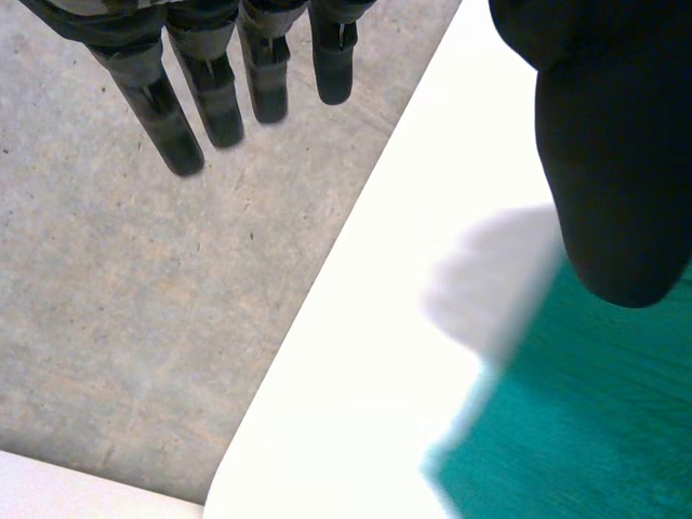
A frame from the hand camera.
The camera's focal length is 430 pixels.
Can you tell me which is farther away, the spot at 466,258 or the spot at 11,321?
The spot at 11,321
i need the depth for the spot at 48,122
18.2 inches
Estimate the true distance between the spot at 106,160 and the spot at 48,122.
2.7 inches
